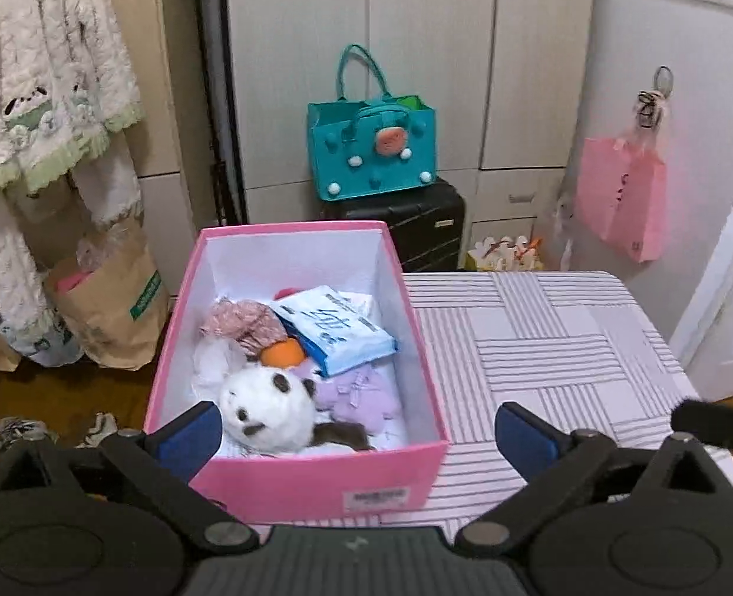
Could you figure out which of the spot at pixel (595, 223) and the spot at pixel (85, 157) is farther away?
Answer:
the spot at pixel (595, 223)
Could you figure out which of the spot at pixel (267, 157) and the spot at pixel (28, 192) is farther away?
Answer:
the spot at pixel (267, 157)
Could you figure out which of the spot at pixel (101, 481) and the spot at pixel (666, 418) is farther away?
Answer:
the spot at pixel (666, 418)
